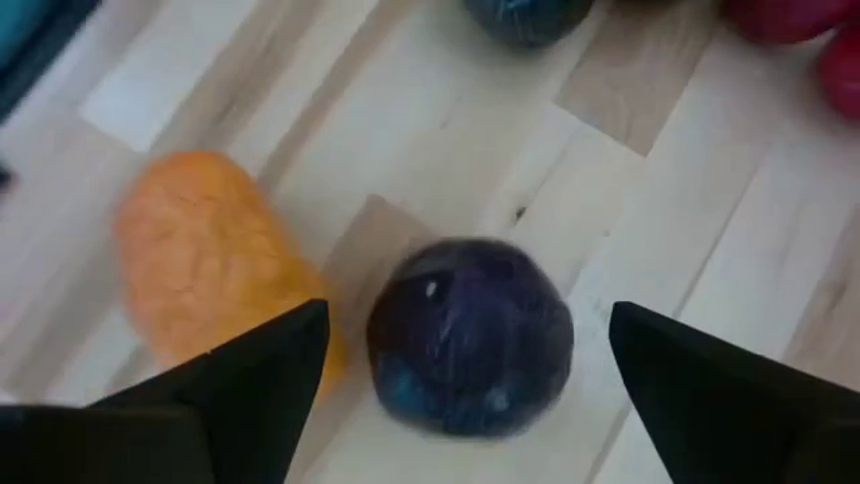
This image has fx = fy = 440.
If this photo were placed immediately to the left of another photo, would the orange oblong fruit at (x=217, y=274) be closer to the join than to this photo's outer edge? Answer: no
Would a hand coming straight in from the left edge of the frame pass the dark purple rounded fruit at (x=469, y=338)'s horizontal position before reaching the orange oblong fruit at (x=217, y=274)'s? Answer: no
